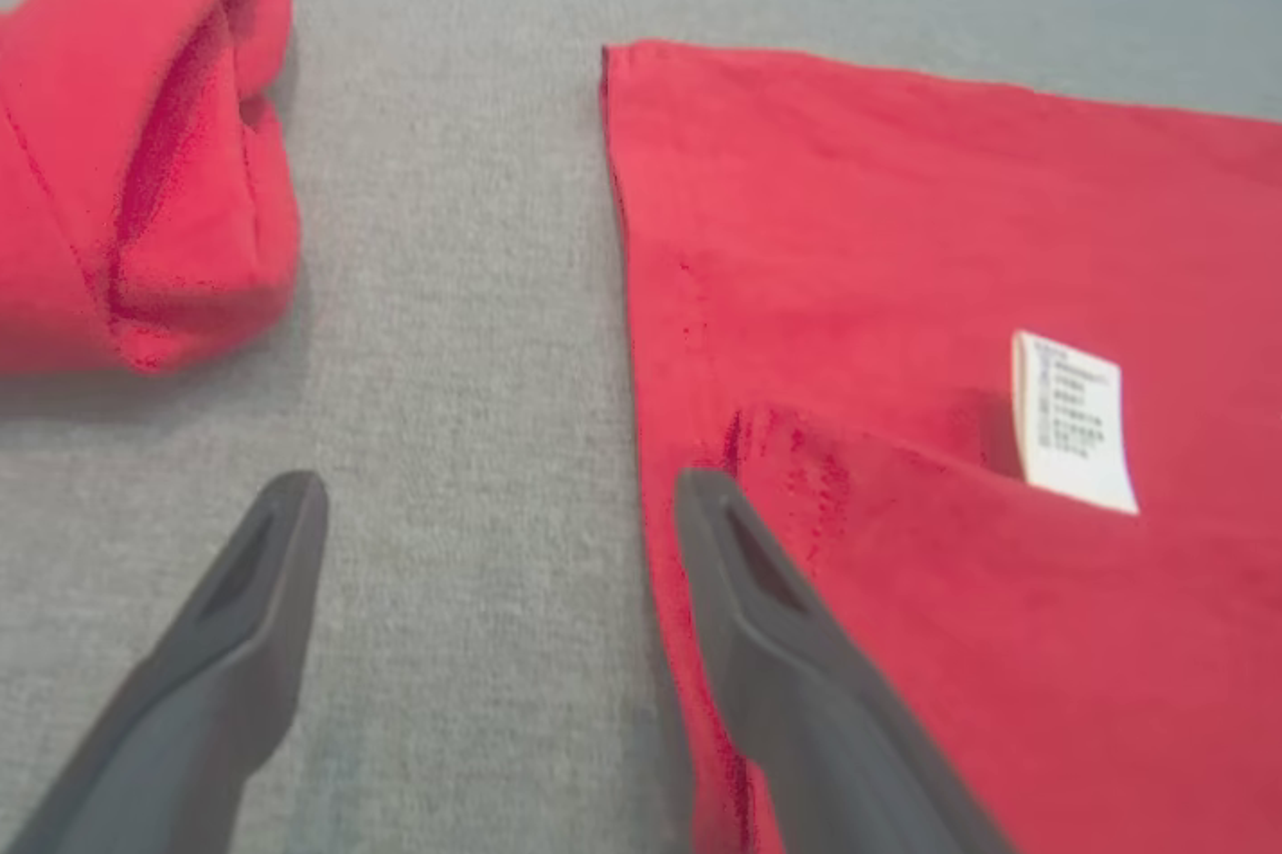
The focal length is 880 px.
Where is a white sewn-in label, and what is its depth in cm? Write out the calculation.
Position in the image: (1063, 380)
Edge pixels: (1060, 344), (1079, 498)
Size in the image = √((1079 − 1060)² + (498 − 344)²) = 155 px
Physical size ≈ 2.9 cm
Distance from the camera = focal length × physical size ÷ size in the image = 880 × 2.9 ÷ 155 = 16.5 cm
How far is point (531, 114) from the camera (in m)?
0.23
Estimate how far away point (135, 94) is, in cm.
15.5
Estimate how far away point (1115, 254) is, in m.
0.20
